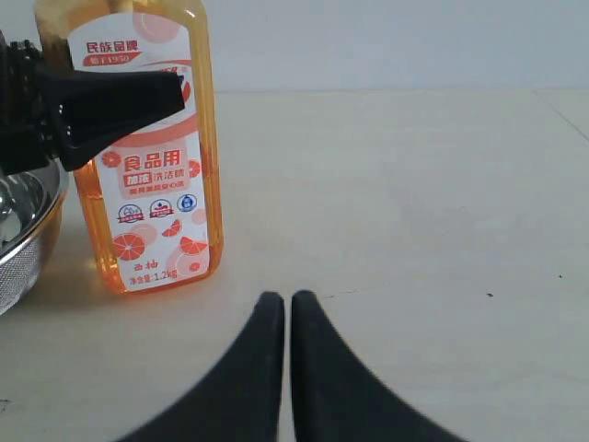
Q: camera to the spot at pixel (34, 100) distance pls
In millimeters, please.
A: 227
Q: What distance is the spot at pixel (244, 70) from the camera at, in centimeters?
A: 63.8
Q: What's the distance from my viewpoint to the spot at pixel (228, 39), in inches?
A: 24.1
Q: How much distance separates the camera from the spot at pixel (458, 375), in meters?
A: 0.284
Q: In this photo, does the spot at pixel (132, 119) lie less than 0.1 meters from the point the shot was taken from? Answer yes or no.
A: no
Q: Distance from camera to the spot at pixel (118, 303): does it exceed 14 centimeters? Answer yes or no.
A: yes
